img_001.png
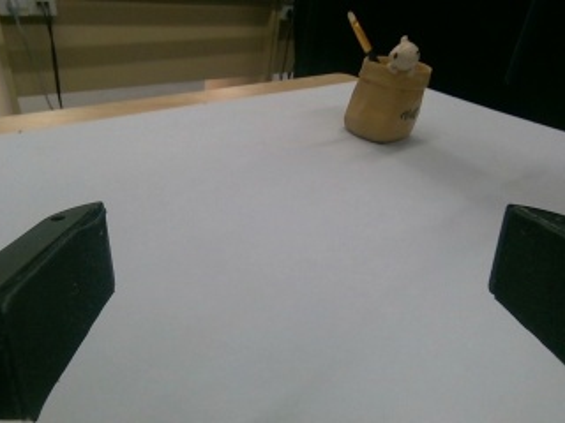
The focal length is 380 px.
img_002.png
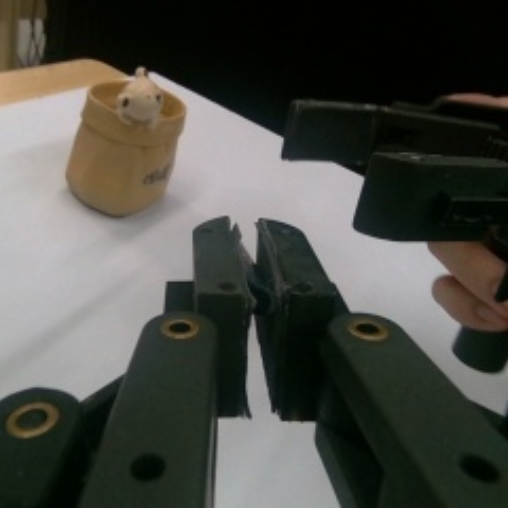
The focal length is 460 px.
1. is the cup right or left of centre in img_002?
Left
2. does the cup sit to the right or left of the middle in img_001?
Right
